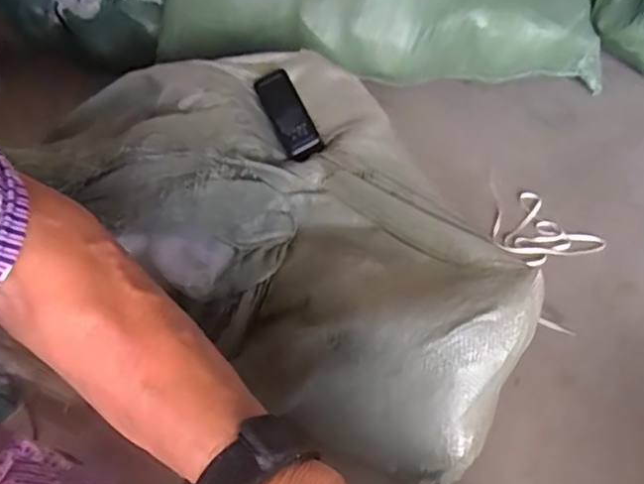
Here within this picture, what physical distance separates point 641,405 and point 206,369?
2.317 ft

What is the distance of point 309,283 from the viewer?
0.768 meters

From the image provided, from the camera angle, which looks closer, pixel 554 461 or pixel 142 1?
pixel 554 461

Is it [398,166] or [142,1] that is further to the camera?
[142,1]

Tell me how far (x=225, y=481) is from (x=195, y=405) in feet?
0.111

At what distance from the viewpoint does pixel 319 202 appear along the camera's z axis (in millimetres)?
837

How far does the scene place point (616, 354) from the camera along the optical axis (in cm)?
82.3

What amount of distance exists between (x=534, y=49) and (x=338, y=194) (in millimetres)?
645

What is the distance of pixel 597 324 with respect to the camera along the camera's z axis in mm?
865

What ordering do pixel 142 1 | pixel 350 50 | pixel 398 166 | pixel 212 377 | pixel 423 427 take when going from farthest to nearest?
pixel 142 1
pixel 350 50
pixel 398 166
pixel 423 427
pixel 212 377

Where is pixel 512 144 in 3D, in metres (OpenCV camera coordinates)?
(0.371, -0.187, 1.194)

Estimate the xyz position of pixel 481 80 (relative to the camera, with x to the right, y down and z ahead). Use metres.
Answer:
(0.333, -0.331, 1.296)

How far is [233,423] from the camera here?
0.249 meters

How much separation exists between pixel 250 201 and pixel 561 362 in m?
0.487

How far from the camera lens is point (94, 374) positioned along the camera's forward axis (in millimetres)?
264

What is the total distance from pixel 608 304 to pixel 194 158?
62.5cm

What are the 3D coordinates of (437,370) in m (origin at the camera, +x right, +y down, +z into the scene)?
(0.123, 0.136, 0.635)

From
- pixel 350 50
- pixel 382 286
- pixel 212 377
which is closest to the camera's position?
pixel 212 377

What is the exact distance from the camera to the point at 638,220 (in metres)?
1.013

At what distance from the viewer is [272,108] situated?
0.907m

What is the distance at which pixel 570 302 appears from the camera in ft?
2.955

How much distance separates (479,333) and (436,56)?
2.529 ft
